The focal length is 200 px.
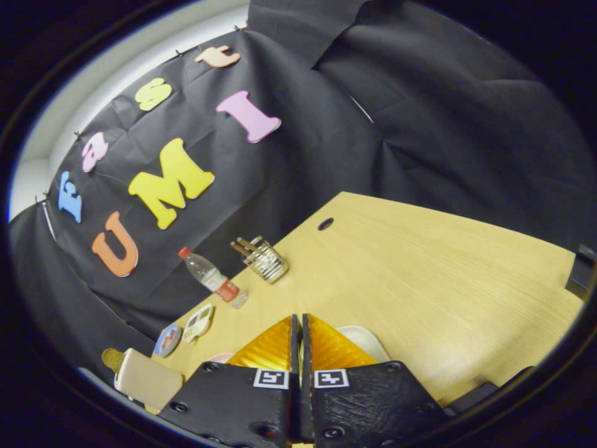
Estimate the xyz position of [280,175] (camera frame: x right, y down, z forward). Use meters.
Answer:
(-0.075, -0.231, 0.816)

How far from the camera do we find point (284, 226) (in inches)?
33.97

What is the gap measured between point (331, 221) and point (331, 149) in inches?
16.46

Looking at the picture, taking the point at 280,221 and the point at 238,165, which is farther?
the point at 280,221

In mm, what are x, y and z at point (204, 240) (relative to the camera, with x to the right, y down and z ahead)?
(-403, 79, 793)

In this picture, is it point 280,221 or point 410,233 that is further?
point 280,221

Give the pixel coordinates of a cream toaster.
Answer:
(149,381)

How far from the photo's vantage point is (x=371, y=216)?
48.1cm

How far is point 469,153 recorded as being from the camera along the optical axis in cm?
44.1

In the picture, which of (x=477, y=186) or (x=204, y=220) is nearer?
(x=477, y=186)

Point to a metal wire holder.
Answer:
(265, 261)

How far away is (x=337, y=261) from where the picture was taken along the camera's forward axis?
0.41 m

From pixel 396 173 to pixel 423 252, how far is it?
0.69 meters

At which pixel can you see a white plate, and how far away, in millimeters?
(369,341), 189 millimeters

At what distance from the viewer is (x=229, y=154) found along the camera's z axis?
2.478 ft

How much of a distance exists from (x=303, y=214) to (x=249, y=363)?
0.81m

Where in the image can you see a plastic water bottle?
(210, 277)

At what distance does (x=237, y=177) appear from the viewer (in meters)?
0.78

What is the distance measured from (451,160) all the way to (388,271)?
0.60m

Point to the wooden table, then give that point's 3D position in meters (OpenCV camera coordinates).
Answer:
[415,268], at (0.181, 0.079, 0.265)

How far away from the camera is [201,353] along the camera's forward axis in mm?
379

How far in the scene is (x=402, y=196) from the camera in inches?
34.31
